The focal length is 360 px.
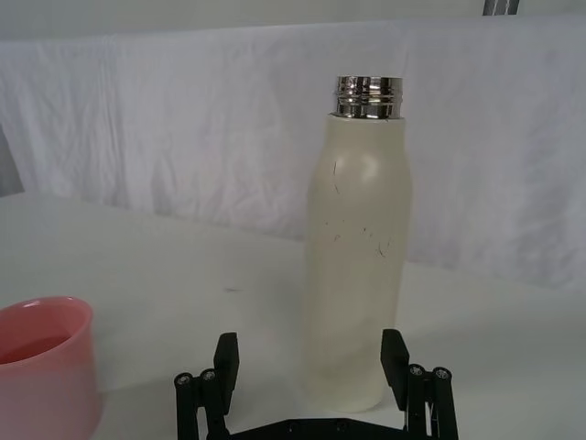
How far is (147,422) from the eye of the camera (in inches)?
9.73

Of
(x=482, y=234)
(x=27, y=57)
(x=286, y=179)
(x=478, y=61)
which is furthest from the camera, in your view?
(x=27, y=57)

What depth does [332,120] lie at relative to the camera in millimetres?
205

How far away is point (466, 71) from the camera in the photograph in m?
0.45

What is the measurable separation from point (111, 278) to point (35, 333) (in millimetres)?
204

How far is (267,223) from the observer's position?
24.74 inches

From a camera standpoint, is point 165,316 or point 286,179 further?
point 286,179

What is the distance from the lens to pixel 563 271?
19.32 inches

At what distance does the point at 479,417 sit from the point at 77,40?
825 mm

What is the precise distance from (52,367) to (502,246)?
0.53 metres

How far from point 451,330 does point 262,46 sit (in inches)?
18.18

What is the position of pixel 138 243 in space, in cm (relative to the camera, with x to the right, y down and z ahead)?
(-23.1, 2.6, 52.8)

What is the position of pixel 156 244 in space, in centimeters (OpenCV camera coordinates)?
(-20.4, 2.7, 52.7)

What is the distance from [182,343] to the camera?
32.6 cm

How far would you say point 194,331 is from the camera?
1.123 feet

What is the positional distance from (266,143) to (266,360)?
368 mm

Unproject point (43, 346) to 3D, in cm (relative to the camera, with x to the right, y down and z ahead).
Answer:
(-16.9, 8.0, 23.9)

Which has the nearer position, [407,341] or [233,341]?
[233,341]

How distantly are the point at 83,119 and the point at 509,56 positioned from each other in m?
0.73

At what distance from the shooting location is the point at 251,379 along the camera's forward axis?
287 millimetres

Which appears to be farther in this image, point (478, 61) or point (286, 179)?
point (286, 179)

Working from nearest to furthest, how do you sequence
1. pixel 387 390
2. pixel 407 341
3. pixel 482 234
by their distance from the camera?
pixel 387 390 → pixel 407 341 → pixel 482 234

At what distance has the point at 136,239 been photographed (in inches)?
21.21
